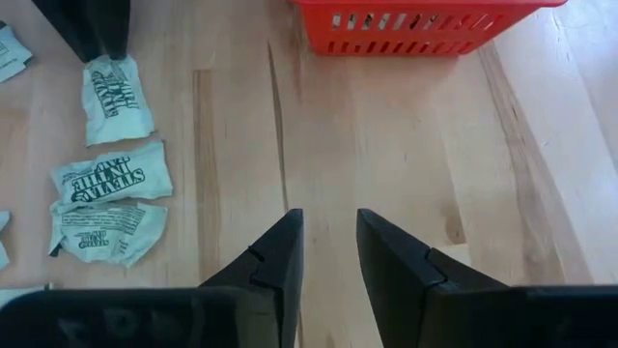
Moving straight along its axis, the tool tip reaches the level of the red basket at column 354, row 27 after 6.1 centimeters.
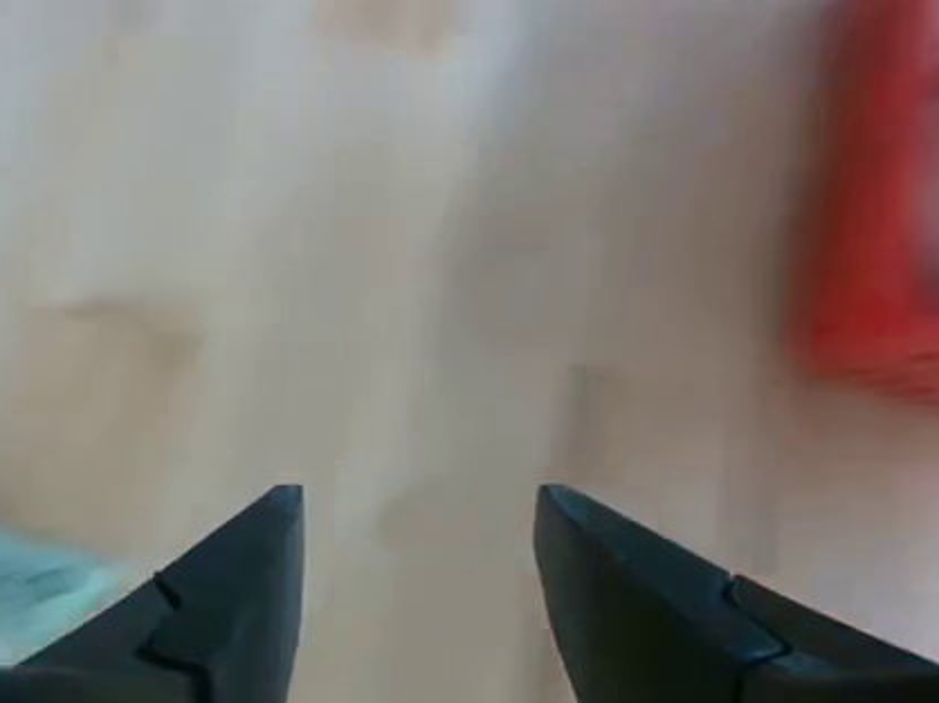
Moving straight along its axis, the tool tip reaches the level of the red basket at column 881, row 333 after 3.2 centimeters.
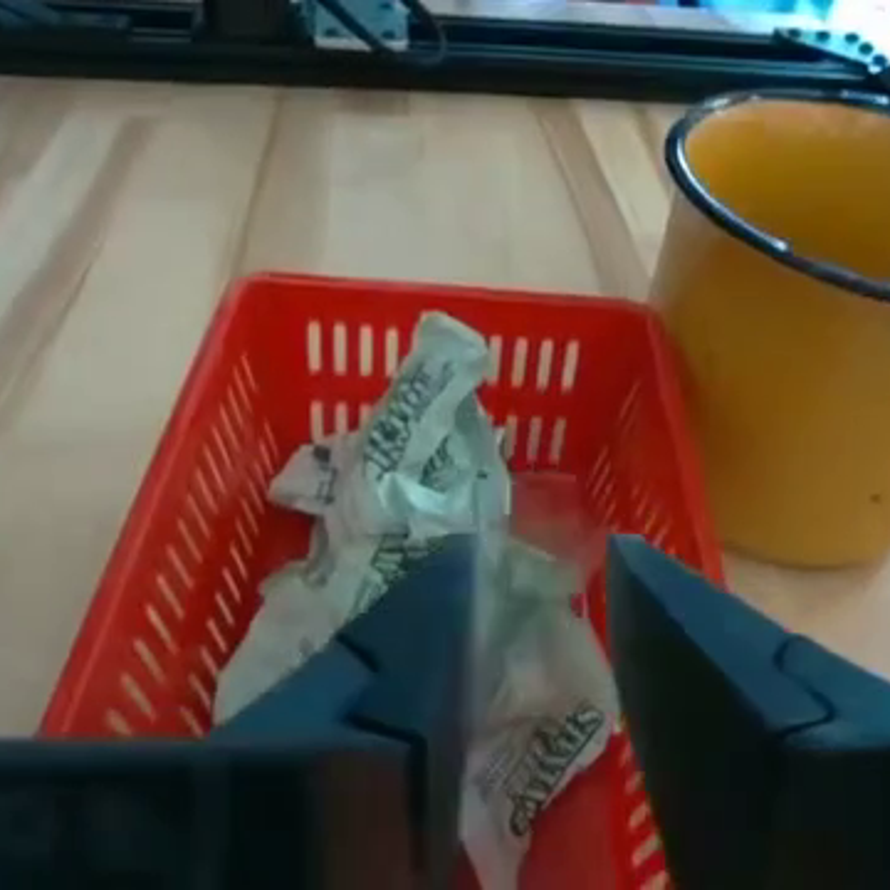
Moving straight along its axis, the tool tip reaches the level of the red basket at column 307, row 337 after 11.2 centimeters.
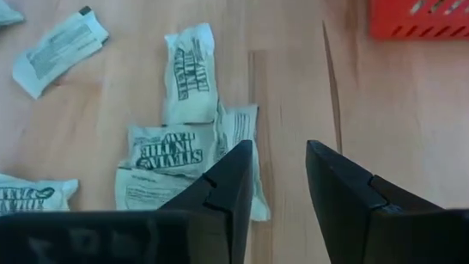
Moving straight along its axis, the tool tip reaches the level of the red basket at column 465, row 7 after 2.4 centimeters.
